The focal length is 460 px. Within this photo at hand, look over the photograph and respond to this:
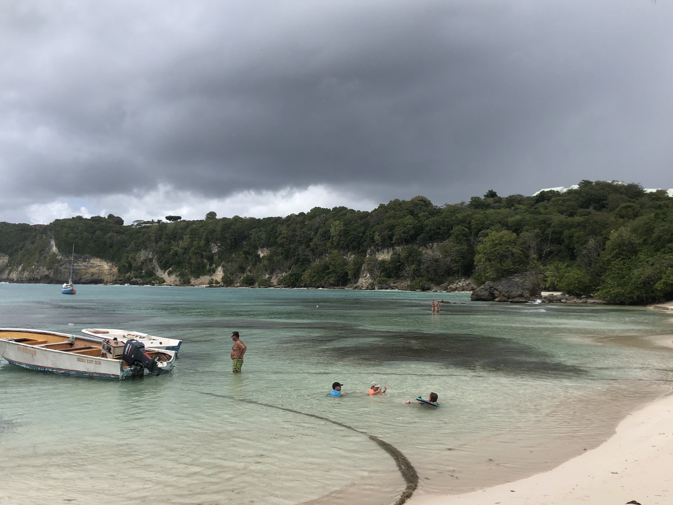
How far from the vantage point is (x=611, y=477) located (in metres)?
6.02

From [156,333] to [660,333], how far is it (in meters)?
28.9

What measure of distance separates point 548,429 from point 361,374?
7.25 m

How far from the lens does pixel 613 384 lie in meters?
12.9

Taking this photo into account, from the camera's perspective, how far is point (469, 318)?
39426 millimetres

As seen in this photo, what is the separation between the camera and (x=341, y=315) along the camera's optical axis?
42.9m

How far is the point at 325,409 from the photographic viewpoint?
10.7 m

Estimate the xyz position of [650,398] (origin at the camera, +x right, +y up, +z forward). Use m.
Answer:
(7.57, -3.53, 10.91)

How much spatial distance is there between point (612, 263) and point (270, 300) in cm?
4901

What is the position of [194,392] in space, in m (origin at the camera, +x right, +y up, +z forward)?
(-3.92, -3.88, 12.83)

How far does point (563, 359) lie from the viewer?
17675mm

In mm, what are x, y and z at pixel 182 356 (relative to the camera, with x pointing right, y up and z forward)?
(-6394, -4345, 19329)

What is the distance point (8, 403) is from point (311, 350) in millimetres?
11666

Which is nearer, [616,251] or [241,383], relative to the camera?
[241,383]

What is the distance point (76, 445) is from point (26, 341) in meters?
11.6

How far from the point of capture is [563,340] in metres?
23.5

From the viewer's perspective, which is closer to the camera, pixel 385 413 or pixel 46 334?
pixel 385 413

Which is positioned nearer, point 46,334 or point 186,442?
point 186,442

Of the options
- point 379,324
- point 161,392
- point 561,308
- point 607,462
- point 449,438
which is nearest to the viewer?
point 607,462

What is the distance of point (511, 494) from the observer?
5.65 metres

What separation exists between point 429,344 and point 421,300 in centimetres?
5173

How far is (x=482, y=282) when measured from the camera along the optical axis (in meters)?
78.6

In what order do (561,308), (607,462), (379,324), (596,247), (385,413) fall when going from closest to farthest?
(607,462) < (385,413) < (379,324) < (561,308) < (596,247)
